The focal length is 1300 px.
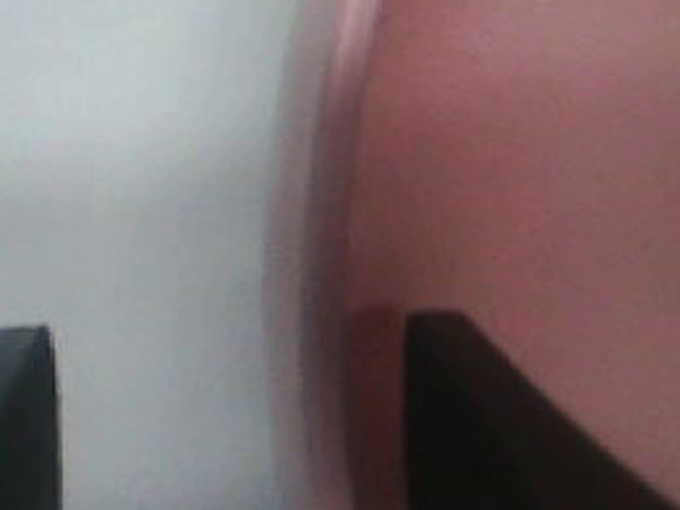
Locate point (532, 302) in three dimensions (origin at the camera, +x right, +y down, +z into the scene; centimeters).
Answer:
(1.9, 0.4, 13.2)

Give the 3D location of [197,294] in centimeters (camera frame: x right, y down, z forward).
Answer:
(-2.2, 0.6, 20.0)

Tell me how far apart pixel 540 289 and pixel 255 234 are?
77mm

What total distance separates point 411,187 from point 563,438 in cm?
3.3

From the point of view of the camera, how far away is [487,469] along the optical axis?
0.101 meters

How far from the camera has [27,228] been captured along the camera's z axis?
0.616ft

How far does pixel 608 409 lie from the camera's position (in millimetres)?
139

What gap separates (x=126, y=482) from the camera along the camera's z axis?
0.200 meters

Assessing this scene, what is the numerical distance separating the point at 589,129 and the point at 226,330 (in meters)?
0.087

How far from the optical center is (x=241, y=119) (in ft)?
0.651

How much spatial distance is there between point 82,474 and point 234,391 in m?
0.026

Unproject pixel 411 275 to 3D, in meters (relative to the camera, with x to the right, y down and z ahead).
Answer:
(0.007, 0.002, 0.124)

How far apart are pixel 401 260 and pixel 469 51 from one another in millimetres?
21

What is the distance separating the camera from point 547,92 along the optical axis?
12.8 centimetres

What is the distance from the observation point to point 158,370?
0.199m

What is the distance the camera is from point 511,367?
108 millimetres

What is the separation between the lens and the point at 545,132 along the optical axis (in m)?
0.129

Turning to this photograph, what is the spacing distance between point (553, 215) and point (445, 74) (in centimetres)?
1.9
